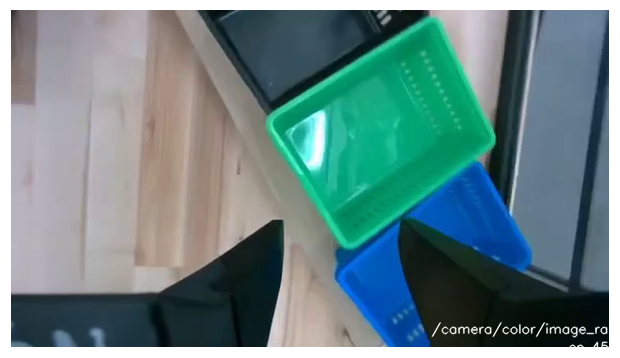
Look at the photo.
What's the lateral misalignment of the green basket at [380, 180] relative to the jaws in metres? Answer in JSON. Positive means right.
{"right_m": 0.061}
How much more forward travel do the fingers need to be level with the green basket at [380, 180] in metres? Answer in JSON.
{"value_m": 0.206}
